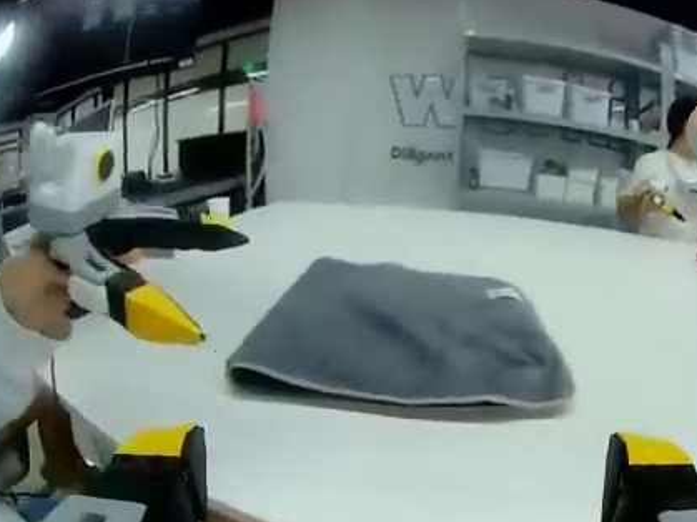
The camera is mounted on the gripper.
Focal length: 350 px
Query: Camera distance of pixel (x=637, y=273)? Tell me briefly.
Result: Around 61.5 centimetres.
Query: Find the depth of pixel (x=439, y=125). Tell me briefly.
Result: Estimated at 266.7 centimetres.
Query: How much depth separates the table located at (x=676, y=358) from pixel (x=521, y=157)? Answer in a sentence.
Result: The gap is 189.8 centimetres.
